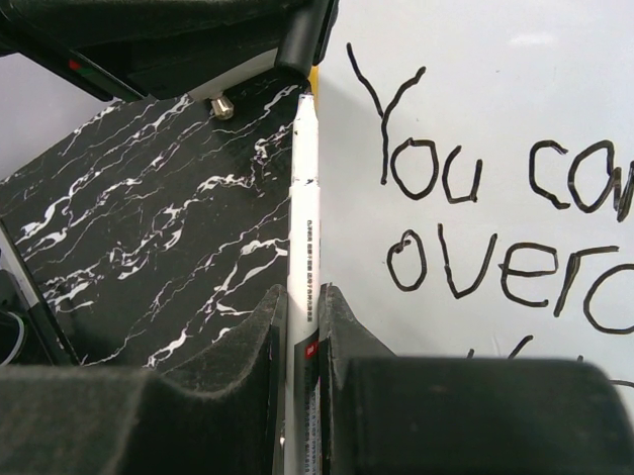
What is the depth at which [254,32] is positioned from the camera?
138 mm

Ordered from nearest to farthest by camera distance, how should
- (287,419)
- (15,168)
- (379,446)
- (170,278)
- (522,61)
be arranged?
(379,446) → (287,419) → (522,61) → (170,278) → (15,168)

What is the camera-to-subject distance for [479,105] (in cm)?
20.7

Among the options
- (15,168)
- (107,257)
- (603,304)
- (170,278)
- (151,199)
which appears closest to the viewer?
(603,304)

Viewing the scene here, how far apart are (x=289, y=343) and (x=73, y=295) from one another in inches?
15.68

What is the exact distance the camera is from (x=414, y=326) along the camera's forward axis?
0.26 metres

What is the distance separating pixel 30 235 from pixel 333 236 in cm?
41.7

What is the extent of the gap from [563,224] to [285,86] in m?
0.41

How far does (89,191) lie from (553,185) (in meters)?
0.50

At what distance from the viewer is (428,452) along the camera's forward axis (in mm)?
29

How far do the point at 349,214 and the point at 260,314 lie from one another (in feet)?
0.47

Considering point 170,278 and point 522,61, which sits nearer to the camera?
point 522,61

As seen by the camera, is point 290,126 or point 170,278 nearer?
point 170,278

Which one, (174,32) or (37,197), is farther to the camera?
(37,197)

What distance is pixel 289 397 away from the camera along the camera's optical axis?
0.12 metres

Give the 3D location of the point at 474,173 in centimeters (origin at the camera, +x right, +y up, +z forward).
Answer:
(7.9, 3.2, 21.8)

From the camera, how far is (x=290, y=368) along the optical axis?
122 millimetres

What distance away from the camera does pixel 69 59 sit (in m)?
0.14

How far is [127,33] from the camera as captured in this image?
0.427 feet

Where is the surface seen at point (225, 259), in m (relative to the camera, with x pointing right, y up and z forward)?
(-0.087, -0.021, 0.423)

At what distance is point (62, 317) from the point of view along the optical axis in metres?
0.43

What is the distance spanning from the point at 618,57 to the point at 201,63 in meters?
0.17

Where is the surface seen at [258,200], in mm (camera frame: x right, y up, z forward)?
(-60, 38, 454)
